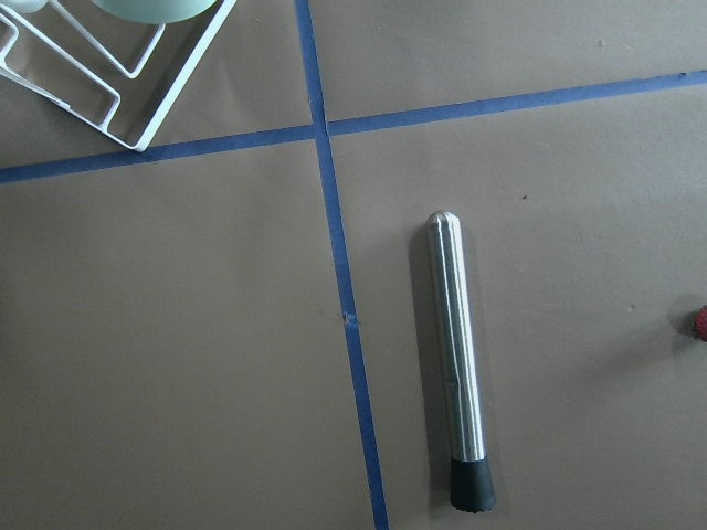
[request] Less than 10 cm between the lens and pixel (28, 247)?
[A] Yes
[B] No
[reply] [B] No
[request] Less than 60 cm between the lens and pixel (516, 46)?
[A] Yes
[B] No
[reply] [A] Yes
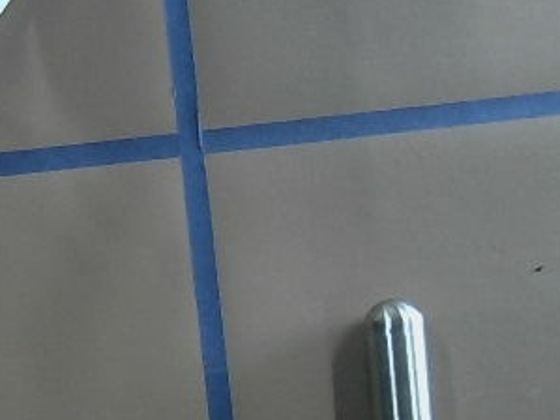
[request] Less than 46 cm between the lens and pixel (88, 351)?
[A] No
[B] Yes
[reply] [B] Yes
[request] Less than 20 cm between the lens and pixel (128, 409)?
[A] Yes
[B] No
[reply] [B] No
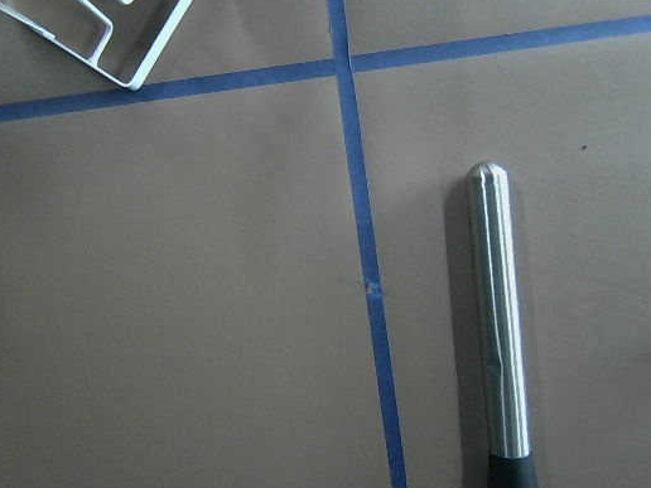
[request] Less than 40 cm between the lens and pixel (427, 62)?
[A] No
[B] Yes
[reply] [B] Yes
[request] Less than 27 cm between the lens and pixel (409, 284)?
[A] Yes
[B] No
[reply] [B] No
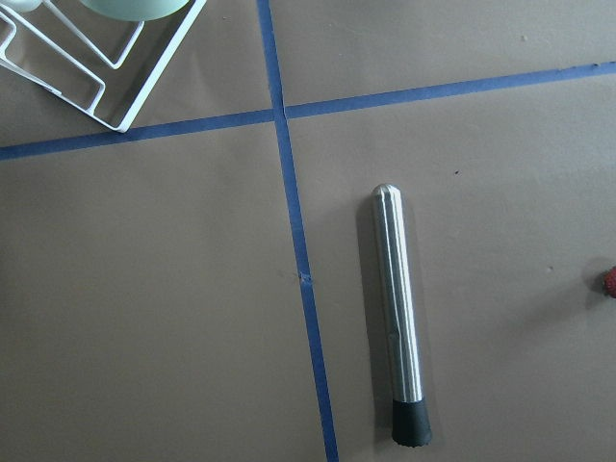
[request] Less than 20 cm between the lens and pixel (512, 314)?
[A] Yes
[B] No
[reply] [B] No
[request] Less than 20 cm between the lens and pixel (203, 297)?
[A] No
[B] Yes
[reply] [A] No
